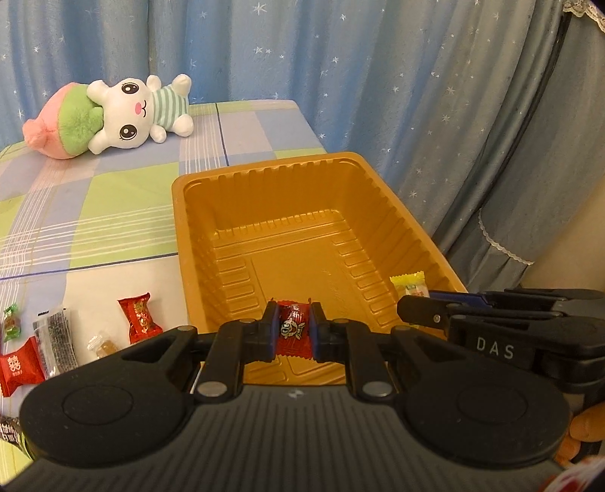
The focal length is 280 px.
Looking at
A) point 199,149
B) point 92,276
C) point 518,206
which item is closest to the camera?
point 92,276

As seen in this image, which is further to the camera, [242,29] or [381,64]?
[381,64]

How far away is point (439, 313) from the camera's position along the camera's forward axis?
0.15 metres

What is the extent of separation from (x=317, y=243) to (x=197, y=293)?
0.16m

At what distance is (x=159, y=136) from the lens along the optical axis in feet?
1.37

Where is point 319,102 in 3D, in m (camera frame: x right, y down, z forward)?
(0.068, -0.392, 0.742)

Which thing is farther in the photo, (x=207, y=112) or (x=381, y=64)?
(x=381, y=64)

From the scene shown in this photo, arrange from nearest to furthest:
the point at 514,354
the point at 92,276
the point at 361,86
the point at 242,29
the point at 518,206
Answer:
1. the point at 514,354
2. the point at 92,276
3. the point at 242,29
4. the point at 361,86
5. the point at 518,206

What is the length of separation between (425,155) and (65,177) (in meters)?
1.15

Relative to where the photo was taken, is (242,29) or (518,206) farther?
(518,206)

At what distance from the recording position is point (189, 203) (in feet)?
0.86

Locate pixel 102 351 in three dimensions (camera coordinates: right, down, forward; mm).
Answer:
(-172, 100, 195)

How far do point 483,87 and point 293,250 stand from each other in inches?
38.35

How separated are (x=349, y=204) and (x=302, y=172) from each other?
0.229ft

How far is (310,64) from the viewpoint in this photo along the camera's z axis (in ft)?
2.11

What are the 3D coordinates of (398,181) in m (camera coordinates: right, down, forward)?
(0.428, -0.242, 1.109)

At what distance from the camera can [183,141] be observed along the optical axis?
435 millimetres

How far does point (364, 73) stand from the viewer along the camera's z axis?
68.5 centimetres

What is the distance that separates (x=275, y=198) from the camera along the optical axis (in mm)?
312

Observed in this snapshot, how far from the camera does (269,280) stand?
276 mm

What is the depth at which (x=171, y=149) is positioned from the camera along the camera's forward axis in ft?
1.36

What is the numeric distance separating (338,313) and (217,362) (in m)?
0.20

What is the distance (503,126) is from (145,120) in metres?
1.16
